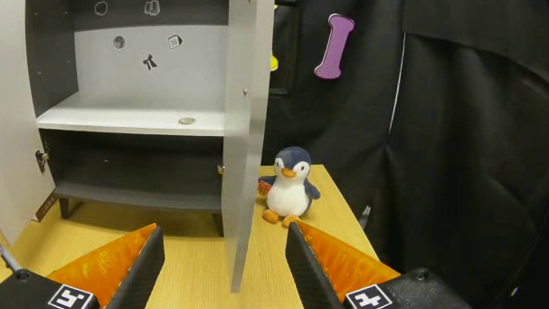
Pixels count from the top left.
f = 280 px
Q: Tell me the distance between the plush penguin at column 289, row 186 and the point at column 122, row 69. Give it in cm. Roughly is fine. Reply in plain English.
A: Around 58cm.
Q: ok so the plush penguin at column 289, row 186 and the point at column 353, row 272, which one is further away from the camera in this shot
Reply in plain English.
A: Probably the plush penguin at column 289, row 186.
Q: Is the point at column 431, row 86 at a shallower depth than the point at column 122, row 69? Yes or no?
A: No
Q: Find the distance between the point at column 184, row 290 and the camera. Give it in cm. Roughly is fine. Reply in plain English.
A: The point at column 184, row 290 sits about 49cm away.
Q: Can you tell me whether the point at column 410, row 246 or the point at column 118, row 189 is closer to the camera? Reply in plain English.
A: That's the point at column 118, row 189.
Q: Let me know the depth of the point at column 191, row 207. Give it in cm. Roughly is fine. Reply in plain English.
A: I'd estimate 57cm.
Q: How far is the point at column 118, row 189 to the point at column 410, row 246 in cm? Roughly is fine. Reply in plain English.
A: Around 129cm.
